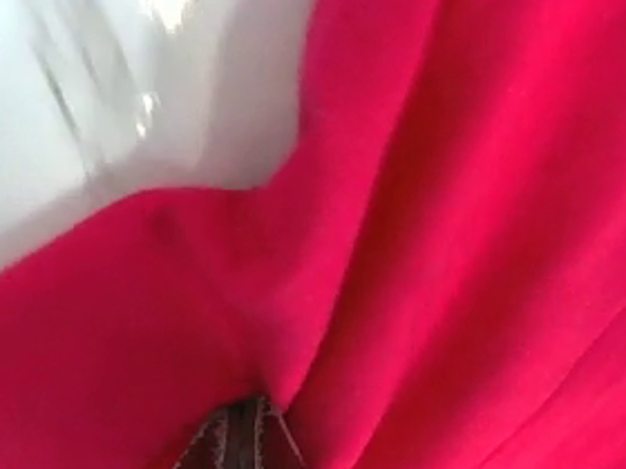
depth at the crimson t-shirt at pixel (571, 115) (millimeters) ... 145
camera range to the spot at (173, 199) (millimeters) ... 127
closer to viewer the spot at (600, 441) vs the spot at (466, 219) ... spot at (466, 219)
